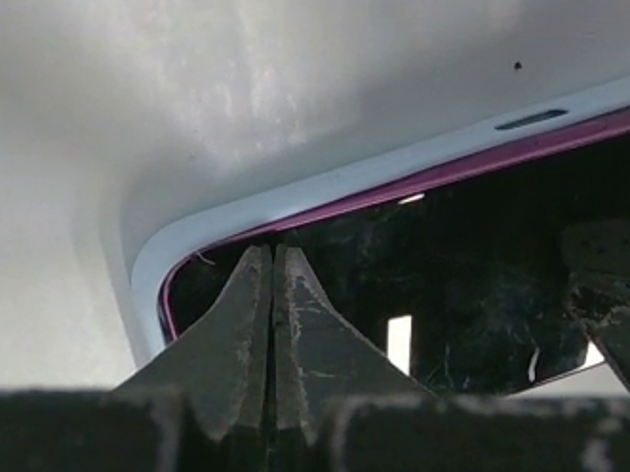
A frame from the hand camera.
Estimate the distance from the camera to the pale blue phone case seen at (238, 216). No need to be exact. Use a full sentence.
The pale blue phone case seen at (238, 216) appears at a camera distance of 15 cm.

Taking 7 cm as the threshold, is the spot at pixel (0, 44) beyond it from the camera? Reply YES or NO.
YES

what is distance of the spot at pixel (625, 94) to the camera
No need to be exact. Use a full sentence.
Looking through the camera, the spot at pixel (625, 94) is about 18 cm away.

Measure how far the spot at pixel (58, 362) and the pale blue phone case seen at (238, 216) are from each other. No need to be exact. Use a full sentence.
The 3D distance between the spot at pixel (58, 362) and the pale blue phone case seen at (238, 216) comes to 5 cm.

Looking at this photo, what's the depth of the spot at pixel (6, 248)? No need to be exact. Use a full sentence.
In camera coordinates, the spot at pixel (6, 248) has a depth of 14 cm.

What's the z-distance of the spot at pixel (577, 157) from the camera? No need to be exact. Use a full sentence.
Judging by eye, the spot at pixel (577, 157) is 17 cm from the camera.

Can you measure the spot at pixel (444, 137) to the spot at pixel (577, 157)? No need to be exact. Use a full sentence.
In the real scene, the spot at pixel (444, 137) and the spot at pixel (577, 157) are separated by 3 cm, point to point.

